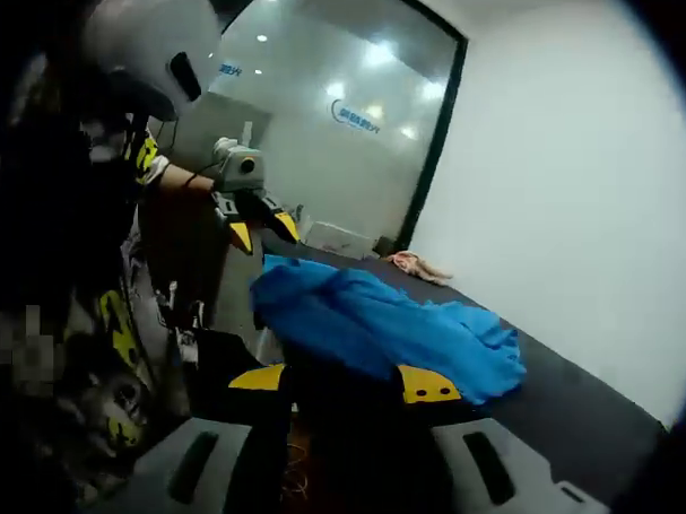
Say the depth of the blue cloth at pixel (368,321). Give it in m. Format: JSON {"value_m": 0.176}
Camera-to-pink cloth at pixel (420,267) range? Give it in m. Format: JSON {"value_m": 0.747}
Can you tell how far the point at (449,211) is from the camera? Give it in m. Format: JSON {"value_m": 0.943}
I want to know how far the point at (337,305) is from the camera. Give it in m. Format: JSON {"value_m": 0.192}
From the camera, how far is the point at (365,198)? Give it in m. Format: JSON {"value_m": 1.041}
Please report the distance between the lens and the point at (523,276). Give it in m. Format: JSON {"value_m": 0.584}
Check: the point at (441,116) nearer than 1.7m to camera? Format: JSON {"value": true}
